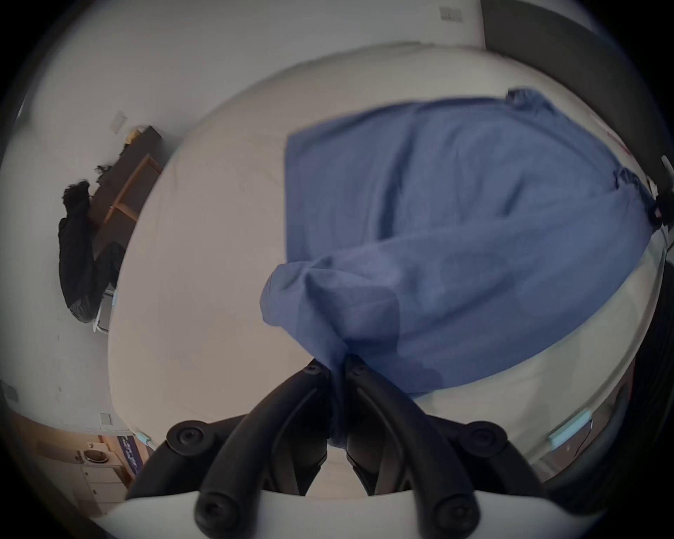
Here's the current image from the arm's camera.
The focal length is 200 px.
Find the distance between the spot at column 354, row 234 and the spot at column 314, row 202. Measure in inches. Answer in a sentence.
I get 2.6 inches.

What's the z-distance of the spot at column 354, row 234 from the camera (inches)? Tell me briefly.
About 7.3 inches from the camera.

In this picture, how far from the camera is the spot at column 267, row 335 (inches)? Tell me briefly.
Depth: 6.7 inches.

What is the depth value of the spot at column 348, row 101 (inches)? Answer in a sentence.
It's roughly 11.9 inches from the lens.

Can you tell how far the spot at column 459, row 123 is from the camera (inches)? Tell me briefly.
7.7 inches from the camera.

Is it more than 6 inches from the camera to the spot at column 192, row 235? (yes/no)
yes

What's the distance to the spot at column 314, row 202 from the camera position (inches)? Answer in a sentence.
The camera is 8.4 inches from the spot at column 314, row 202.

